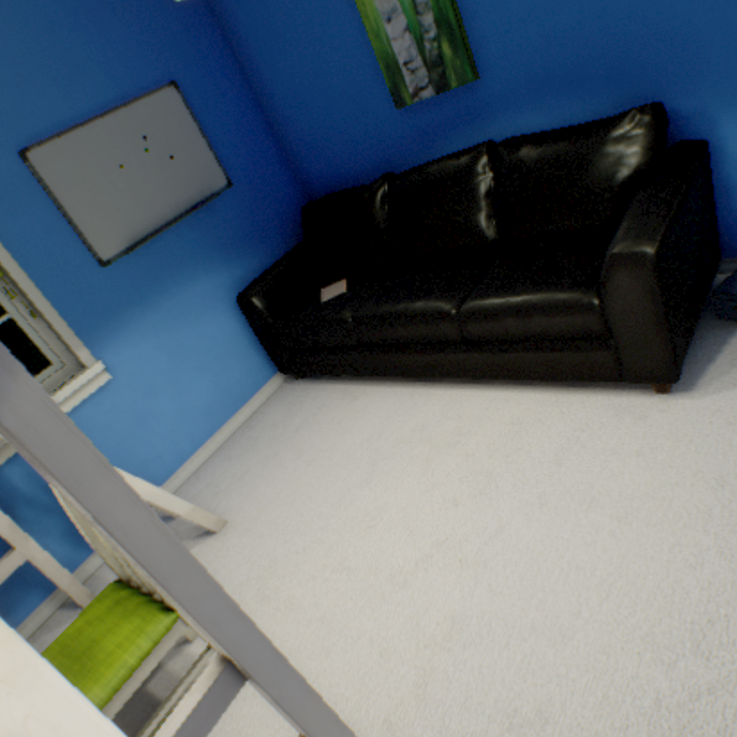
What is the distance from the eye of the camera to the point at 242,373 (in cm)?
371

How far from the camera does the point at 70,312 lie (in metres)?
2.96

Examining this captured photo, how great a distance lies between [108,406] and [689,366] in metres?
2.83

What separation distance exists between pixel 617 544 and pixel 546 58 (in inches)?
85.3

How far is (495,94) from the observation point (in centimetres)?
291

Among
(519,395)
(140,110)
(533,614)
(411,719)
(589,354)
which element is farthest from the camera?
(140,110)

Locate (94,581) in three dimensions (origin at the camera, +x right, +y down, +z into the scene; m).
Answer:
(-1.41, 1.11, 2.96)

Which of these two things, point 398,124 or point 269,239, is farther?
point 269,239

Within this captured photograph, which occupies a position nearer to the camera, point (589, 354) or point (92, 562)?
point (589, 354)

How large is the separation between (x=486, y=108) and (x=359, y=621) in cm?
251

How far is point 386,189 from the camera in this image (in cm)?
333

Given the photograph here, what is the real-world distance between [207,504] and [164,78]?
2383mm

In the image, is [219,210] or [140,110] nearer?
[140,110]

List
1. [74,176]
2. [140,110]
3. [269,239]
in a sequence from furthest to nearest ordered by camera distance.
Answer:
[269,239] > [140,110] > [74,176]

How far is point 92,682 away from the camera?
5.56ft

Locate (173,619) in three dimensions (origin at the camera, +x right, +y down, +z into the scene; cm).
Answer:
(-62, 80, 182)

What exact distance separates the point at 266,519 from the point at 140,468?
2.98 ft

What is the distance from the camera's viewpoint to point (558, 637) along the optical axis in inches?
65.7

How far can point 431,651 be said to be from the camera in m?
1.81

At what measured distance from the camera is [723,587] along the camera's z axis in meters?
1.58

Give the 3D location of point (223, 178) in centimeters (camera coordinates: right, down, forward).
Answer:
(-88, -115, 358)

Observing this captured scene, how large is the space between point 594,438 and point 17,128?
2958mm

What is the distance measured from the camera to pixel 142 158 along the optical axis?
3.22m
